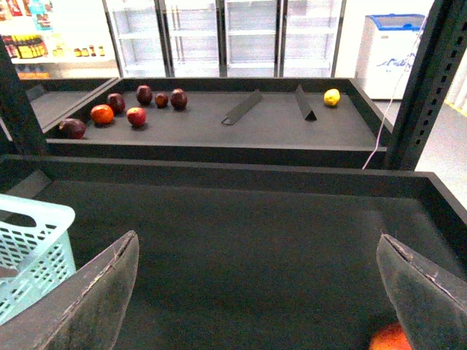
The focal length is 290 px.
The basket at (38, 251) within 9.3 in of the fingers' ends?
no

